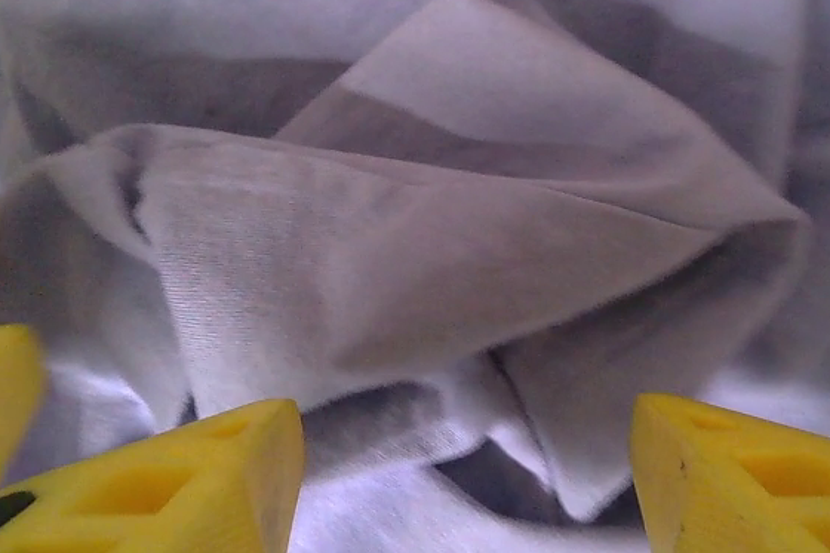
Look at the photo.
In the left-right direction, the t-shirt at (427, 233) is displaced from the claw by 7 mm to the left.
For the arm to point straight at the t-shirt at (427, 233), its up/down shift in the gripper's own frame is 22 mm up.
From the viewpoint of this photo, the t-shirt at (427, 233) is 105 mm away.
